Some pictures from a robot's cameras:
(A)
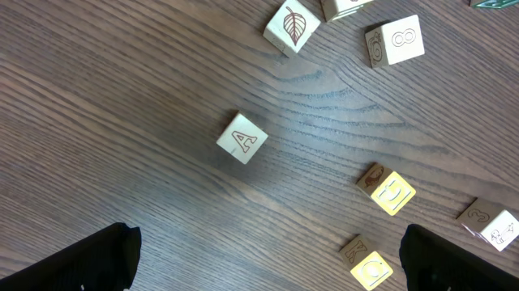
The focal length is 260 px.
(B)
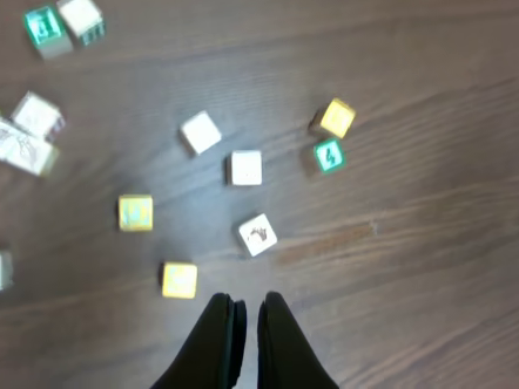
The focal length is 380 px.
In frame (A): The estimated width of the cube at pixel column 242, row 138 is 3.1 centimetres.
